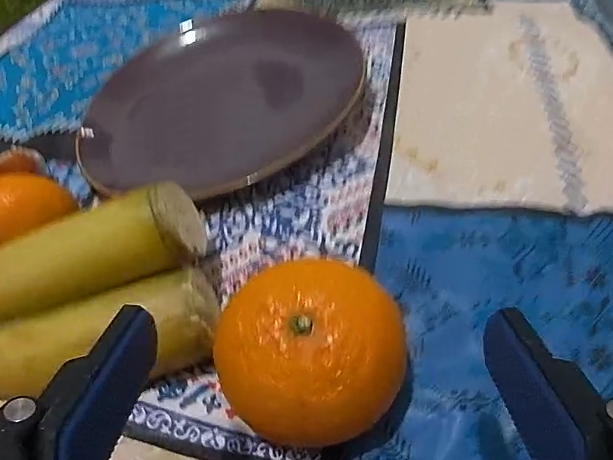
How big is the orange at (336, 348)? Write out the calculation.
Actual size ≈ 6.4 cm
Opposite edges: (215, 371), (406, 335)
Size in the image = √((406 - 215)² + (371 - 335)²) = 194 px
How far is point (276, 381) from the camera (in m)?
0.133
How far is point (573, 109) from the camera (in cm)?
26.4
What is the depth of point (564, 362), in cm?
8.0
